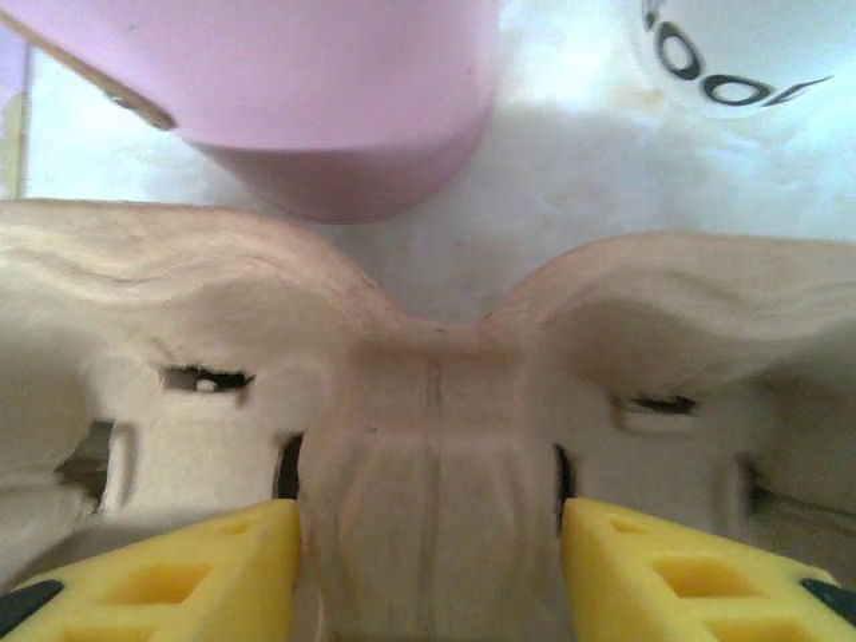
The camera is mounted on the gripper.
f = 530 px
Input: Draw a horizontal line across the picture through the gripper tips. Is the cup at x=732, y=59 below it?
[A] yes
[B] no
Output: [B] no
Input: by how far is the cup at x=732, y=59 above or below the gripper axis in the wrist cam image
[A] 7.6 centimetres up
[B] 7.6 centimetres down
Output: [A] 7.6 centimetres up
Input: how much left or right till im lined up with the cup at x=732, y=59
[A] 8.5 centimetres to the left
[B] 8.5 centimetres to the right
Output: [B] 8.5 centimetres to the right
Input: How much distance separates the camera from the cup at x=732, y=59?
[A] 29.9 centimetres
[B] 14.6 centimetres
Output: [B] 14.6 centimetres
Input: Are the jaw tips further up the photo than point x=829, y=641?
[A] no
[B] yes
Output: [B] yes
